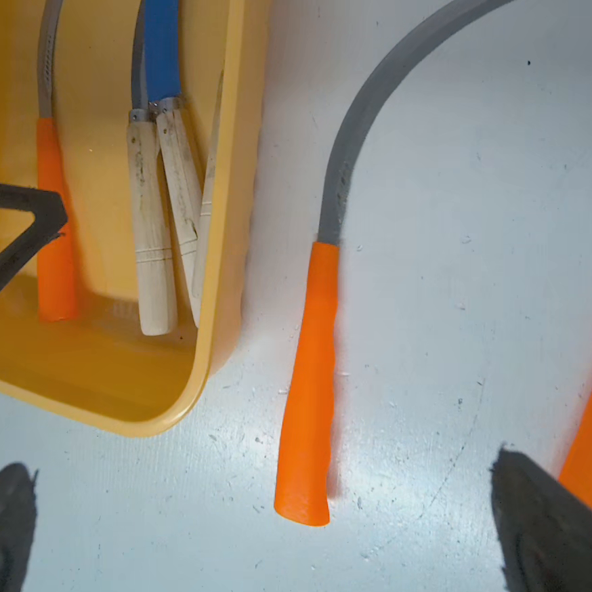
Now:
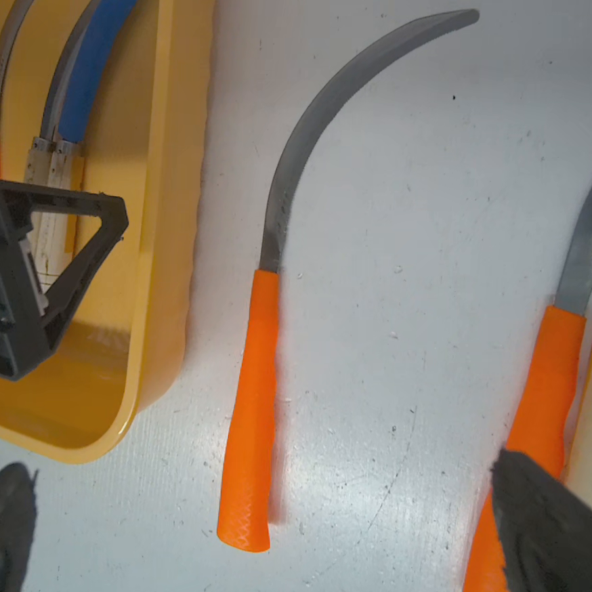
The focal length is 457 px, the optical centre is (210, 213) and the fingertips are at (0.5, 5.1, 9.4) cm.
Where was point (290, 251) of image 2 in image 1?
[350, 223]
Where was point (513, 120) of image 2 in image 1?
out of view
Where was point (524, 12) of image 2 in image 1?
out of view
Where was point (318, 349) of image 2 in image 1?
[379, 323]
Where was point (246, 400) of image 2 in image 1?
[304, 375]
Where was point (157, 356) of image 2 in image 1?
[219, 329]
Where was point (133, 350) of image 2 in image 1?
[204, 324]
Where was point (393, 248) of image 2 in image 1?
[462, 218]
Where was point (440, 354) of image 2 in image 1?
[511, 325]
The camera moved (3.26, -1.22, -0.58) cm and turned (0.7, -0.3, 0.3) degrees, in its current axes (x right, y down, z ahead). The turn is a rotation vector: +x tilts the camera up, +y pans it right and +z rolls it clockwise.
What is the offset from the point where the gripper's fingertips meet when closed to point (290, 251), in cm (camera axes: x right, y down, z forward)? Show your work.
Same point in image 1: (350, 223)
Lens distortion: small
Without the rotation = (350, 223) rotated by (-0.7, 0.3, -0.3) degrees = (353, 228)
Parallax in x = 353 - 290 = 63 px
Pixels from centre = 353 - 210 = 143 px
Depth = (focal length * move right - pixels from centre * move ahead) / parallax = (457 * 3.26 - 143 * (-0.58)) / 63 = (1489.82 - (-82.94)) / 63 = 1572.76 / 63 = 25.0 cm
Right of the camera: about 4.4 cm
Down from the camera: about 1.9 cm
Offset = (right, down, depth) - fingertips = (4.4, 1.9, 25.0) - (0.5, 5.1, 9.4) = (3.9, -3.2, 15.6) cm
Between the fingers? no
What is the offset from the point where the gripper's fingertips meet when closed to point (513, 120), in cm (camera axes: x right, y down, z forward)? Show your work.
Same point in image 1: out of view, so can't triangulate
Depth: about 20.7 cm
Right of the camera: about 13.7 cm
Down from the camera: about -4.0 cm
Offset = (right, down, depth) - fingertips = (13.7, -4.0, 20.7) - (0.5, 5.1, 9.4) = (13.2, -9.1, 11.3) cm
Between the fingers? no
